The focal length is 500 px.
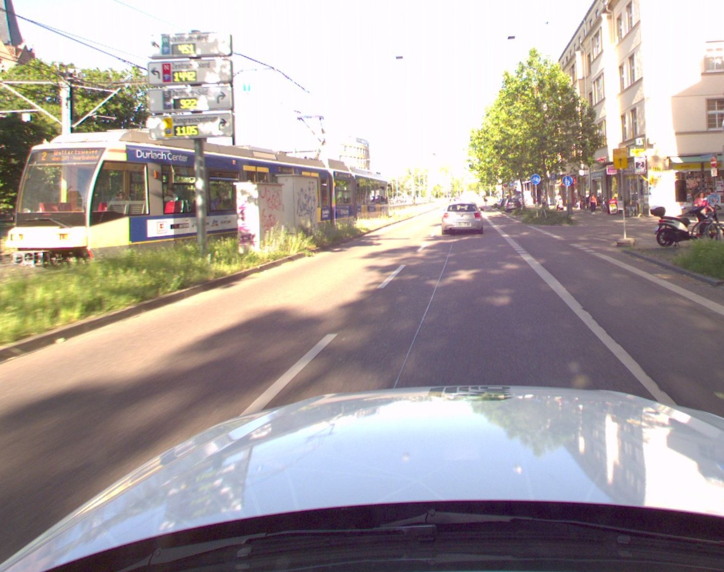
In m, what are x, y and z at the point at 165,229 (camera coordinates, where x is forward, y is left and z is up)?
(13.89, 4.81, 1.52)

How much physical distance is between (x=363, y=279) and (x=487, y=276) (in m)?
2.36

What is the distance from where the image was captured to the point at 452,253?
13602 millimetres

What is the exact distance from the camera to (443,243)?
56.4 ft

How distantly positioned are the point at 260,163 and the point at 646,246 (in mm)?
12829

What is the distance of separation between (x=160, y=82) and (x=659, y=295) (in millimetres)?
10728

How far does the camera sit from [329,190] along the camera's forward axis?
76.9ft

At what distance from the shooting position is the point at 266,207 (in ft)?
42.7

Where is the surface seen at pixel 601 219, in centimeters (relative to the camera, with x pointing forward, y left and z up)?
(2885, -1491, 387)

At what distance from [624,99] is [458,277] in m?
28.2

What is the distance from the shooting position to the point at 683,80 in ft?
81.5

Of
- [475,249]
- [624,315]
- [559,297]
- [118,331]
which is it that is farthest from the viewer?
[475,249]

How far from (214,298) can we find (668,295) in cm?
688

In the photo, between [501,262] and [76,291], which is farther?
[501,262]

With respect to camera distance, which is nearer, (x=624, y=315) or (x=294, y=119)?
(x=624, y=315)

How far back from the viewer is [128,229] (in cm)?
1290

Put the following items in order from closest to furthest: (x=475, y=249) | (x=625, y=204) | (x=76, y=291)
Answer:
(x=76, y=291)
(x=475, y=249)
(x=625, y=204)

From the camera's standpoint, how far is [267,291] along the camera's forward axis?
29.3 feet

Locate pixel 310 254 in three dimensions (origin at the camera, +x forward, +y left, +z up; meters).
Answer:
(14.27, 1.28, 0.90)

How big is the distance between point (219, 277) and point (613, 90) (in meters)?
32.1

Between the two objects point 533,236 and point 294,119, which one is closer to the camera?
point 533,236

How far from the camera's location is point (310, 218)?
16.3 metres

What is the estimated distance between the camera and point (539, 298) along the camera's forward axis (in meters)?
7.09
